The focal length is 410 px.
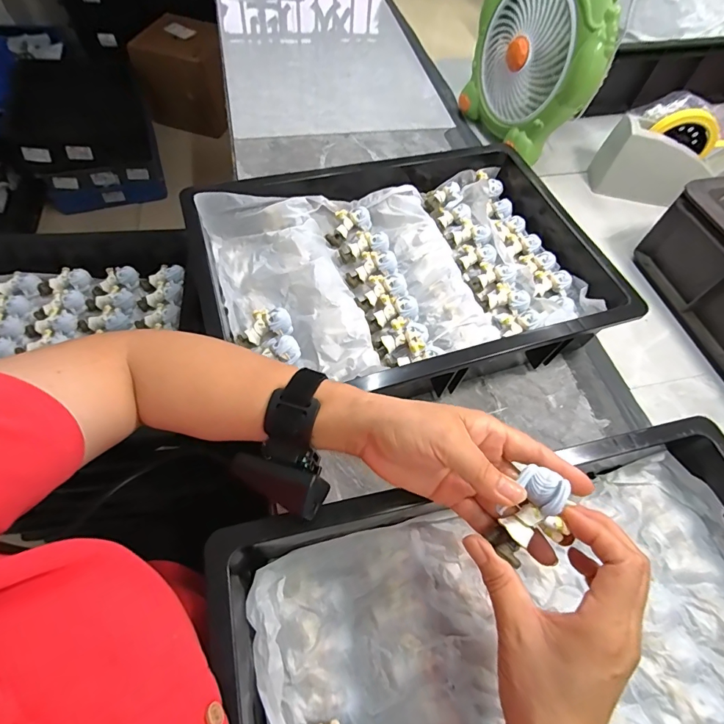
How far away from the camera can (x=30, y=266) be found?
1.897ft

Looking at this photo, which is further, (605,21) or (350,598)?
(605,21)

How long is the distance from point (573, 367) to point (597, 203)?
304 millimetres

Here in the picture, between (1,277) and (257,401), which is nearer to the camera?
(257,401)

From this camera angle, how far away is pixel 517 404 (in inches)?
17.50

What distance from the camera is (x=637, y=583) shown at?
213 millimetres

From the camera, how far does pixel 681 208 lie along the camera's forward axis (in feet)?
1.585

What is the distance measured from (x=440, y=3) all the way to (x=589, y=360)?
990mm

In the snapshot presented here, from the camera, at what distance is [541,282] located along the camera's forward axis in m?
0.471

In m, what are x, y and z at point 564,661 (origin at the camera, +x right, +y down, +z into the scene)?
(0.104, 0.153, 0.209)

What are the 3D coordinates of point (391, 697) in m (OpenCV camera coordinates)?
(0.021, 0.242, 0.294)

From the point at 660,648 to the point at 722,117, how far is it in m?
0.806

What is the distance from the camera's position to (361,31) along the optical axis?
7.568 ft

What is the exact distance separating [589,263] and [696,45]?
0.502 metres

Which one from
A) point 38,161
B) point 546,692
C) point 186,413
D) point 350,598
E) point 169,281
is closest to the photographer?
point 546,692

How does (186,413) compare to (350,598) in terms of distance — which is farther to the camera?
(350,598)

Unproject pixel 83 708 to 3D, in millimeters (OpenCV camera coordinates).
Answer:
(-121, 150, 177)

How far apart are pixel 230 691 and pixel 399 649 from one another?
0.412 feet

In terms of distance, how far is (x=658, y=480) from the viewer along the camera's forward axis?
1.248 feet

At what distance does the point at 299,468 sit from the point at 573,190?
1.984 ft

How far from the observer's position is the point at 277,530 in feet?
0.940

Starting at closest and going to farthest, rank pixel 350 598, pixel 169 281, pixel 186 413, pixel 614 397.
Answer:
pixel 186 413
pixel 350 598
pixel 614 397
pixel 169 281

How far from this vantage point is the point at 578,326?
0.391 m
